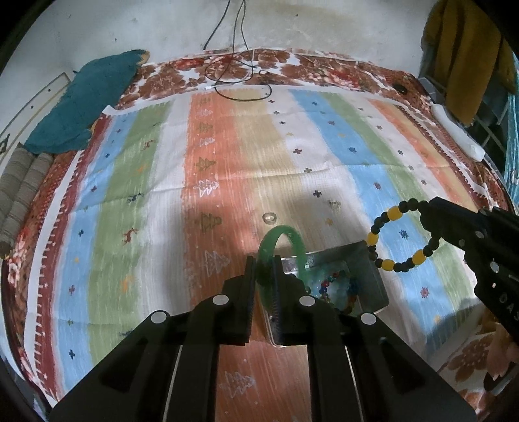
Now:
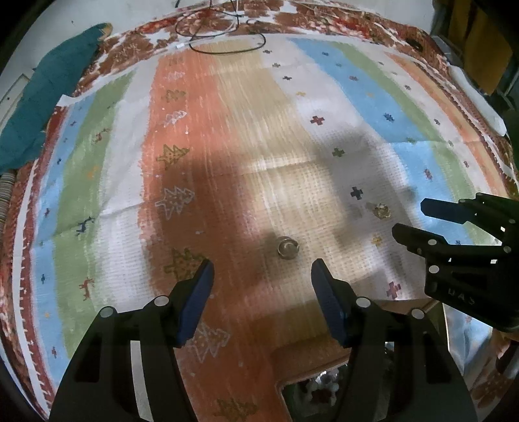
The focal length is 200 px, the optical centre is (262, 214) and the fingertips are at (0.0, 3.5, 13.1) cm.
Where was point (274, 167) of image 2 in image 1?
[266, 176]
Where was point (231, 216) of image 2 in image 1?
[238, 199]
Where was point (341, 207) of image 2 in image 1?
[305, 200]
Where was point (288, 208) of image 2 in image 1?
[272, 198]
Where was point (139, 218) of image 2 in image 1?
[181, 194]
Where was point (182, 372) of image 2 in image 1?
[193, 283]
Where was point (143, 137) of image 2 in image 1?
[184, 150]
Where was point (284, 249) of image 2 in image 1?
[267, 219]
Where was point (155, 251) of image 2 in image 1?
[190, 213]
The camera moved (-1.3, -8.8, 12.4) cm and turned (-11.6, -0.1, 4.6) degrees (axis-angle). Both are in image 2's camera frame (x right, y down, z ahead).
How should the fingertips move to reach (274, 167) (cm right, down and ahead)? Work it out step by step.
Match in image 1: (266, 176)
Lens distortion: small
Corrected for the turn = (266, 176) rotated by (11.6, 0.1, -4.6) degrees = (262, 132)
Disparity in y = 132 - 167 = -35 px
Pixels from centre = 132 - 214 = -82 px
Depth = (focal length * move down - pixels from centre * move ahead) / disparity = (200 * (-8.8) - (-82) * 12.4) / (-35) = (-1760 - (-1016.8)) / (-35) = -743.2 / (-35) = 21.2 cm
Right of the camera = (x - centre x) * depth / focal length = (274 - 262) * 21.2 / 200 = 1.3 cm
Down from the camera = (y - centre y) * depth / focal length = (167 - 214) * 21.2 / 200 = -5.0 cm
From the fingertips = (right, down, depth) - fingertips = (1.3, -5.0, 21.2) - (0.0, 3.5, 13.1) = (1.3, -8.5, 8.1) cm
Is that point where the fingertips would close? no
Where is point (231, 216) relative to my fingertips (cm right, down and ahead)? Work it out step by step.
Match in image 1: (238, 199)
Lens distortion: small
Corrected for the turn = (238, 199) rotated by (11.6, 0.1, -4.6) degrees = (235, 159)
Disparity in y = 159 - 216 = -57 px
Pixels from centre = 159 - 214 = -55 px
Depth = (focal length * move down - pixels from centre * move ahead) / disparity = (200 * (-8.8) - (-55) * 12.4) / (-57) = (-1760 - (-682)) / (-57) = -1078 / (-57) = 18.9 cm
Right of the camera = (x - centre x) * depth / focal length = (231 - 262) * 18.9 / 200 = -2.9 cm
Down from the camera = (y - centre y) * depth / focal length = (216 - 214) * 18.9 / 200 = 0.2 cm
From the fingertips = (right, down, depth) - fingertips = (-2.9, 0.2, 18.9) - (0.0, 3.5, 13.1) = (-2.9, -3.3, 5.8) cm
Is that point where the fingertips would close? no
